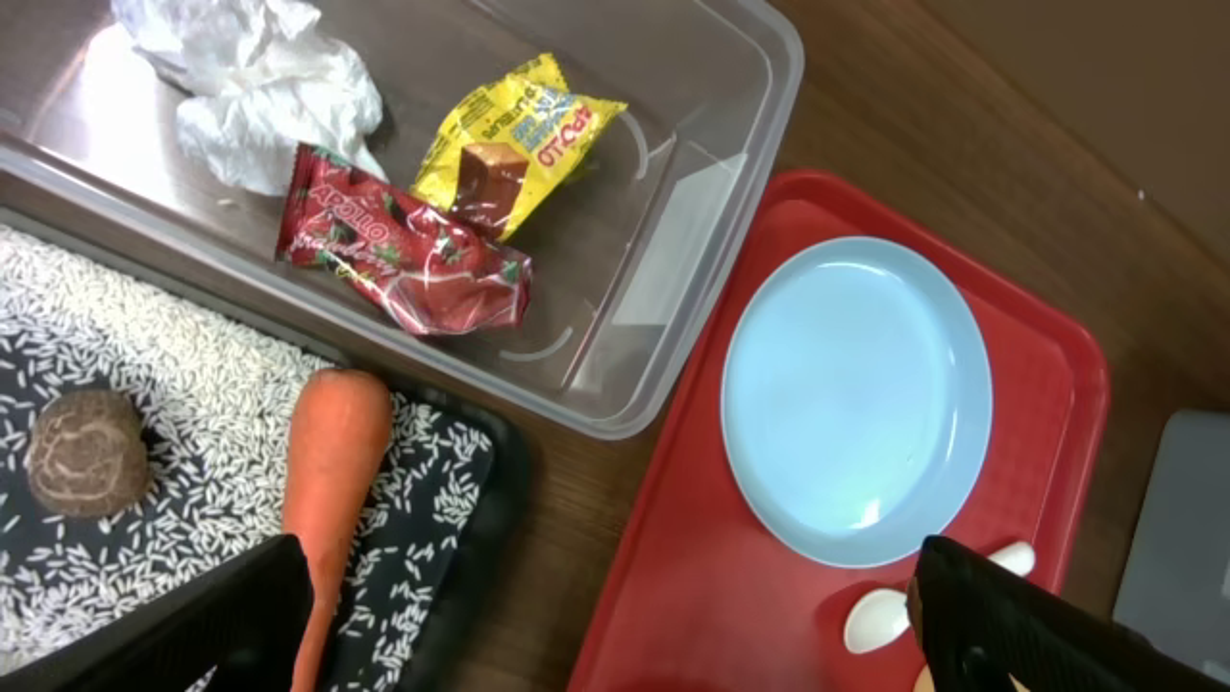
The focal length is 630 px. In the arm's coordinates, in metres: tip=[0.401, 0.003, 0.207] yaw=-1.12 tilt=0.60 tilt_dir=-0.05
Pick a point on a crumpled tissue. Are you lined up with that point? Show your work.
Crumpled tissue: pixel (260, 97)
Where the gripper would land if lowered vertically: (473, 441)
Gap right in the picture ≈ -0.089 m
Gap up in the picture ≈ 0.139 m
Picture right, in the arm's axes = (cos(yaw), sin(yaw)) = (cos(-1.12), sin(-1.12)) = (0.436, -0.900)
Picture up, in the arm's axes = (-sin(yaw), cos(yaw)) = (0.900, 0.436)
Move = gap right × picture right + gap up × picture up = -0.089 × (0.436, -0.900) + 0.139 × (0.900, 0.436) = (0.086, 0.141) m
Target = tip + move = (0.401, 0.003) + (0.086, 0.141) = (0.487, 0.144) m
Distance to move = √(0.086² + 0.141²) = 0.165 m
Lined up (within 0.02 m)? 0.165 ≥ 0.02, so no
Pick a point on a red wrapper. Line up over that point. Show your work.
Red wrapper: pixel (402, 250)
Where the gripper would land if lowered vertically: (473, 441)
Gap right in the picture ≈ -0.034 m
Gap up in the picture ≈ 0.083 m
Picture right, in the arm's axes = (cos(yaw), sin(yaw)) = (cos(-1.12), sin(-1.12)) = (0.436, -0.900)
Picture up, in the arm's axes = (-sin(yaw), cos(yaw)) = (0.900, 0.436)
Move = gap right × picture right + gap up × picture up = -0.034 × (0.436, -0.900) + 0.083 × (0.900, 0.436) = (0.060, 0.067) m
Target = tip + move = (0.401, 0.003) + (0.060, 0.067) = (0.461, 0.070) m
Distance to move = √(0.060² + 0.067²) = 0.090 m
Already lined up (within 0.02 m)? 0.090 ≥ 0.02, so no
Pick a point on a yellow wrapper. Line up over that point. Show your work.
Yellow wrapper: pixel (519, 143)
Where the gripper would land if lowered vertically: (473, 441)
Gap right in the picture ≈ 0.013 m
Gap up in the picture ≈ 0.134 m
Picture right, in the arm's axes = (cos(yaw), sin(yaw)) = (cos(-1.12), sin(-1.12)) = (0.436, -0.900)
Picture up, in the arm's axes = (-sin(yaw), cos(yaw)) = (0.900, 0.436)
Move = gap right × picture right + gap up × picture up = 0.013 × (0.436, -0.900) + 0.134 × (0.900, 0.436) = (0.126, 0.047) m
Target = tip + move = (0.401, 0.003) + (0.126, 0.047) = (0.527, 0.050) m
Distance to move = √(0.126² + 0.047²) = 0.134 m
Already lined up (within 0.02 m)? 0.134 ≥ 0.02, so no
